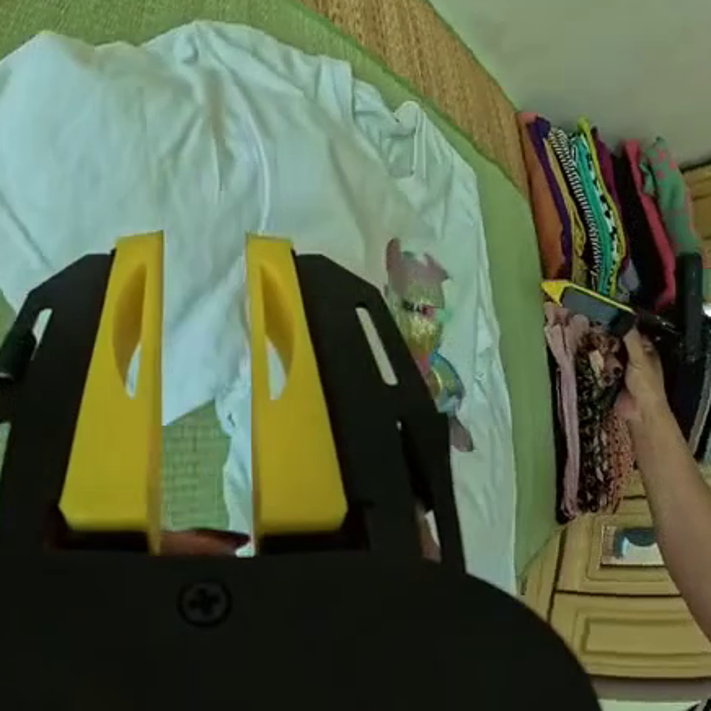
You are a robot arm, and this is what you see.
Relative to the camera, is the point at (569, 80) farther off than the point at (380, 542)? yep
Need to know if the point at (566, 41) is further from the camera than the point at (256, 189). yep
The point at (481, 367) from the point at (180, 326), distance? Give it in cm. 46.8 centimeters
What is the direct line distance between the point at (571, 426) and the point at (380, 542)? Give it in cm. 102.3 centimeters
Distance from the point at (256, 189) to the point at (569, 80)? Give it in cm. 103.7 centimeters
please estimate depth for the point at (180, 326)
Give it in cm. 27.3 centimeters
